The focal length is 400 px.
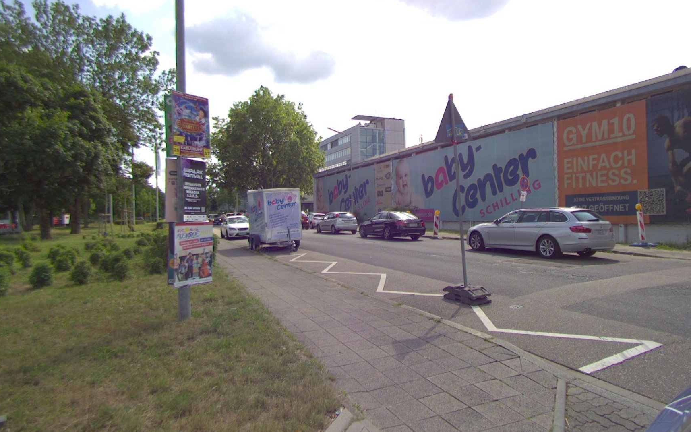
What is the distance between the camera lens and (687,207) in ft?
58.9

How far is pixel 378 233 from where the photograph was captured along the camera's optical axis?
21.5m

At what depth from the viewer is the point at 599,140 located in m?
21.4

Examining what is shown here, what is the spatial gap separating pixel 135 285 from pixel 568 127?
2374 centimetres

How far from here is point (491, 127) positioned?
28202 millimetres

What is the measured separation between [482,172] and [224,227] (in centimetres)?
1859

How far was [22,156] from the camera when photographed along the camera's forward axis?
23.9 metres

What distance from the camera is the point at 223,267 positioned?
11.2m

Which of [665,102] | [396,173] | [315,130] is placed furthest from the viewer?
[315,130]

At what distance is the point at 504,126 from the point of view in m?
27.1

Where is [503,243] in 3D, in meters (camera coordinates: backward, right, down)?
(-13.01, 5.18, 0.86)

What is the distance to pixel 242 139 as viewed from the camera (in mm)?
59674

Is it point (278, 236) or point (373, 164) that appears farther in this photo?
point (373, 164)

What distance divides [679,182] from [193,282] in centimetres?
2124

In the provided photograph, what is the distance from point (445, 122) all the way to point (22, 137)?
89.2 feet

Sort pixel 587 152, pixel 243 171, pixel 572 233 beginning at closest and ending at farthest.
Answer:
pixel 572 233 → pixel 587 152 → pixel 243 171

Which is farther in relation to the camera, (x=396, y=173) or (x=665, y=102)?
(x=396, y=173)

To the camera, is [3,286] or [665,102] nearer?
[3,286]

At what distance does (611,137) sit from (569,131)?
98.7 inches

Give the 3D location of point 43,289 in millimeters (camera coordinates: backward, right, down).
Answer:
(-7921, -5828, 1364)

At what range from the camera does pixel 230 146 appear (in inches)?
2461

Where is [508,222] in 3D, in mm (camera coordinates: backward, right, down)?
(-12834, 5298, 211)

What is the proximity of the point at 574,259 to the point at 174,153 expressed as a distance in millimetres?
10125
